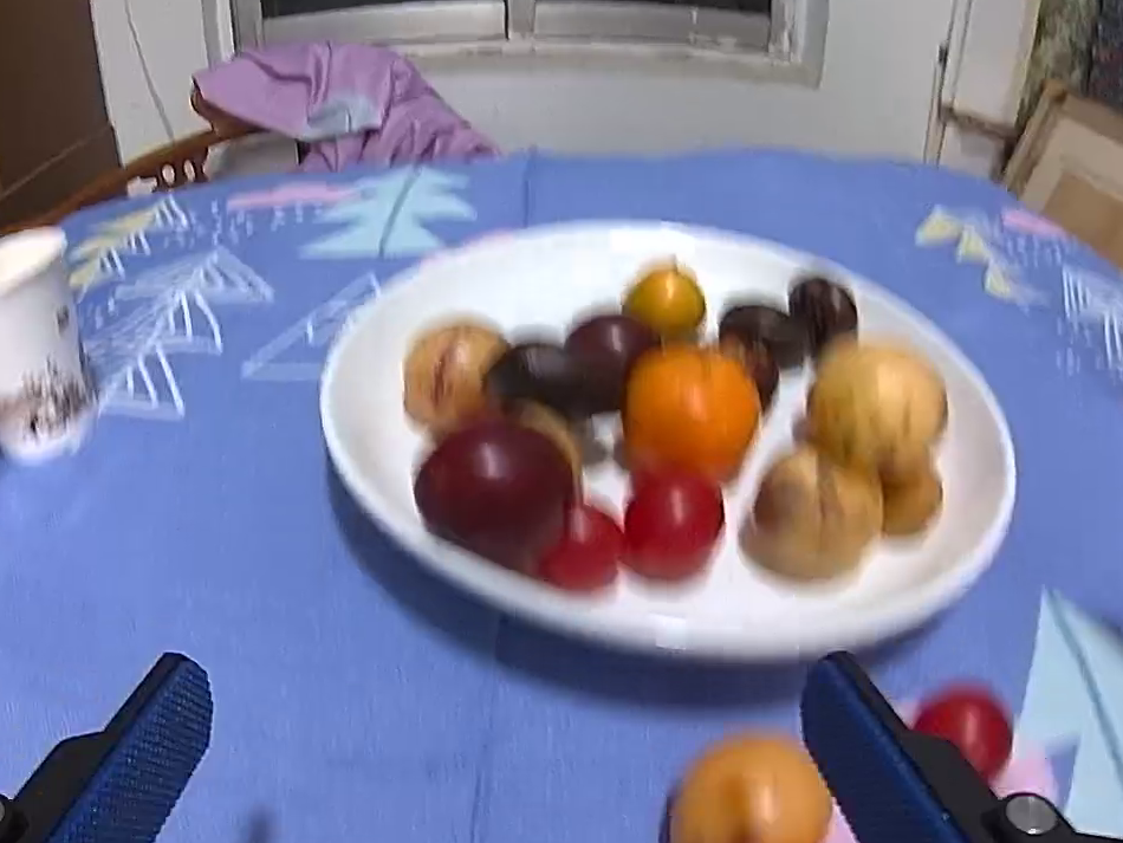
The breadth of the large dark red plum is about thirty-nine millimetres.
Measured from the camera, the large dark red plum is one hundred seventy-six millimetres away.
Between the white paper cup and the white plate, the nearer to the camera turns out to be the white plate.
As for the yellow-orange fruit and the purple cloth, the farther away is the purple cloth.
